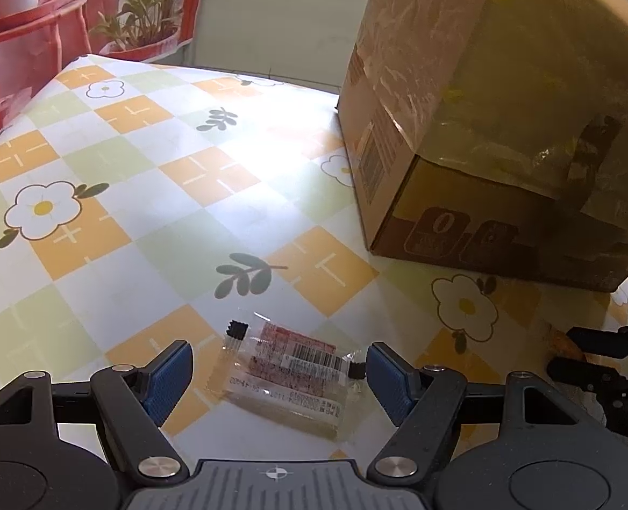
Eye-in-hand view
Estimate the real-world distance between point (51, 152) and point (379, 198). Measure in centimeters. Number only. 25.1
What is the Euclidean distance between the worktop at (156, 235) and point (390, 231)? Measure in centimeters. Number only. 14.7
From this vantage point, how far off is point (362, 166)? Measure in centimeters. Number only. 30.0
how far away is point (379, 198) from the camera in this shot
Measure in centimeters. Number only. 25.8
